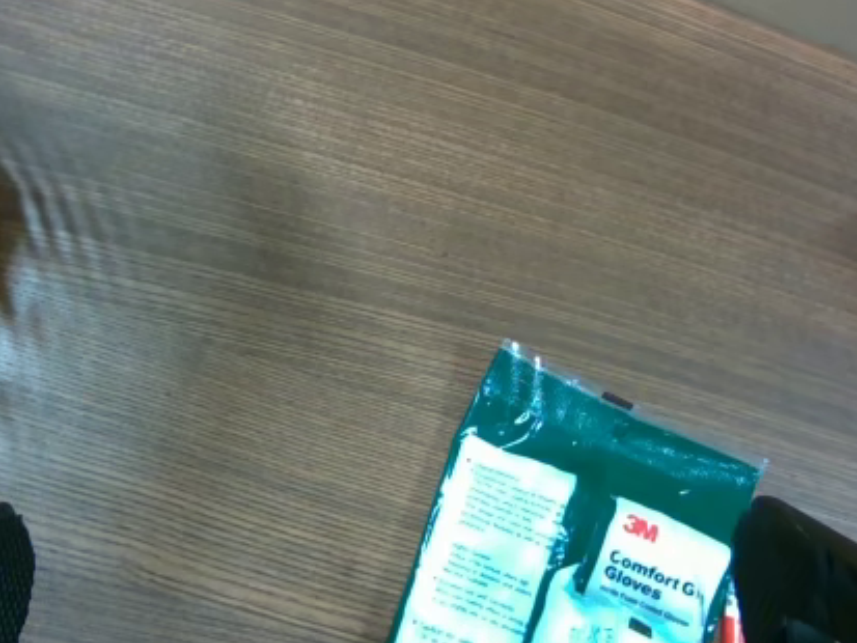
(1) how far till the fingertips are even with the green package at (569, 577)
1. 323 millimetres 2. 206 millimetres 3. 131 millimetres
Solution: 3. 131 millimetres
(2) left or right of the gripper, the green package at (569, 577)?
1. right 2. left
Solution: 1. right
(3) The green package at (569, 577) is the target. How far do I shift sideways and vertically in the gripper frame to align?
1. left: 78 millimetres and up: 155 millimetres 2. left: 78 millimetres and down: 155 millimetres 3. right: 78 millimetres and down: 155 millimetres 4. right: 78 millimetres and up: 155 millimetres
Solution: 3. right: 78 millimetres and down: 155 millimetres
